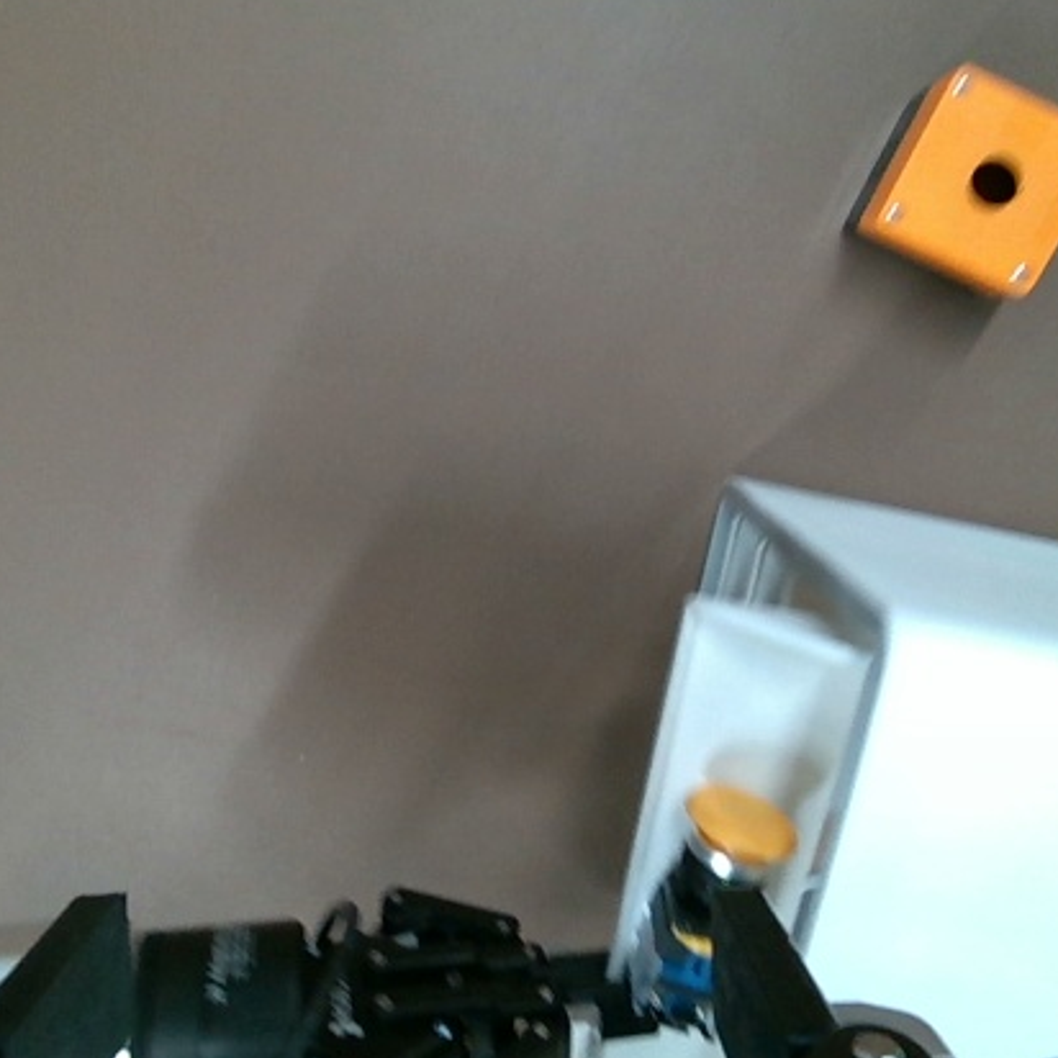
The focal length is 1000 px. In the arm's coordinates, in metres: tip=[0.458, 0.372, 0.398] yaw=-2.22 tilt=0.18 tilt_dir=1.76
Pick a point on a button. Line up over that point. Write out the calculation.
Button: pixel (738, 830)
Going straight down, the gripper lands at: (543, 480)
Error right in the picture ≈ 0.078 m
Error up in the picture ≈ -0.079 m
Picture right, in the arm's axes = (cos(yaw), sin(yaw)) = (cos(-2.22), sin(-2.22)) = (-0.605, -0.797)
Picture up, in the arm's axes = (-sin(yaw), cos(yaw)) = (0.797, -0.605)
Move = error right × picture right + error up × picture up = 0.078 × (-0.605, -0.797) + (-0.079) × (0.797, -0.605) = (-0.110, -0.014) m
Goal = tip + move = (0.458, 0.372) + (-0.110, -0.014) = (0.348, 0.358) m
Length of the move = √((-0.110)² + (-0.014)²) = 0.111 m
Already lined up (within 0.02 m)? 0.111 ≥ 0.02, so no
